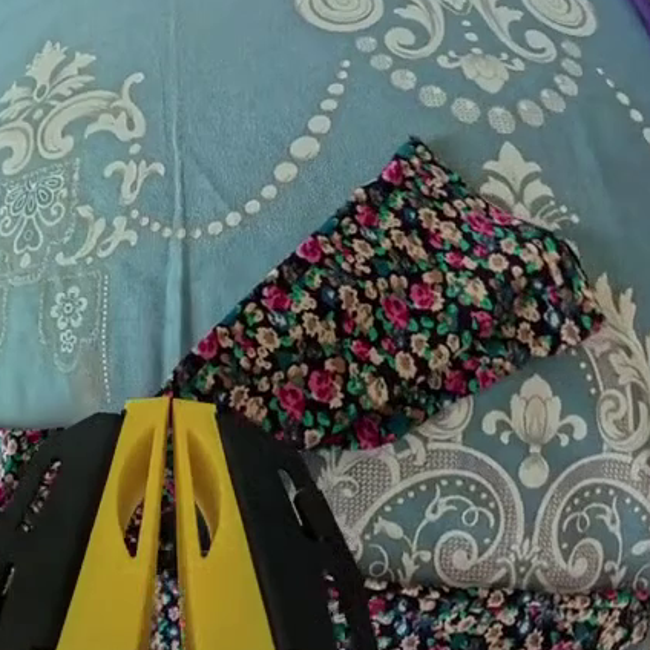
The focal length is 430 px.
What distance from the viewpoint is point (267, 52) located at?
0.30m

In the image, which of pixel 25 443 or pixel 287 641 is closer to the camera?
pixel 287 641

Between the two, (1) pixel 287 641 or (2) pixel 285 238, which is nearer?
(1) pixel 287 641

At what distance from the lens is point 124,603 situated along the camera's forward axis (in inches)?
2.10

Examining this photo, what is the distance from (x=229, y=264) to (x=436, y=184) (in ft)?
0.45

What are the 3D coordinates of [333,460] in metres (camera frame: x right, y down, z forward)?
(0.007, 0.077, 0.248)

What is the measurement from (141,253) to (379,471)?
215mm

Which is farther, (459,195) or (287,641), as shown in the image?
(459,195)

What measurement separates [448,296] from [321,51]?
195 mm

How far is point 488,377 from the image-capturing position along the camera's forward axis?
0.783 ft

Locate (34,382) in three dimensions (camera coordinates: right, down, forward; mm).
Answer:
(-226, 39, 285)

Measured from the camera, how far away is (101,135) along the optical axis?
1.033ft

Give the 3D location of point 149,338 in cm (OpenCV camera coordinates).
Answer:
(-11.6, 0.6, 27.5)

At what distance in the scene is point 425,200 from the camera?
0.26m

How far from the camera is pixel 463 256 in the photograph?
24.4 centimetres

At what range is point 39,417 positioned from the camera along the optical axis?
0.28m

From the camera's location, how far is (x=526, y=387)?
240 mm

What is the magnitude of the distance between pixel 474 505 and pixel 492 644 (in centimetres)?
8.3

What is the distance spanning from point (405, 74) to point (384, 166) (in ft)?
0.24

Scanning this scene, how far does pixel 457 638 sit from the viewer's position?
208mm

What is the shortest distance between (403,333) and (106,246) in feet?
0.72
